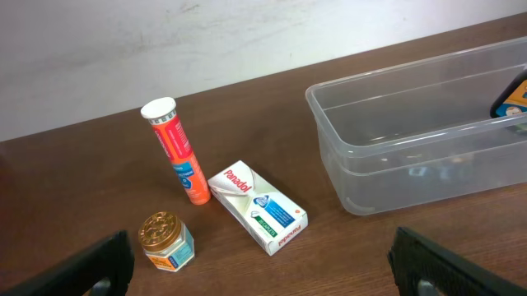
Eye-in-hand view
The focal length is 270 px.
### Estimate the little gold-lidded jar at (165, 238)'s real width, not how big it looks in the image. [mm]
57 millimeters

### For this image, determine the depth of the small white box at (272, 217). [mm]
267 millimeters

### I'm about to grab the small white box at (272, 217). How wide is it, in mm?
52 millimeters

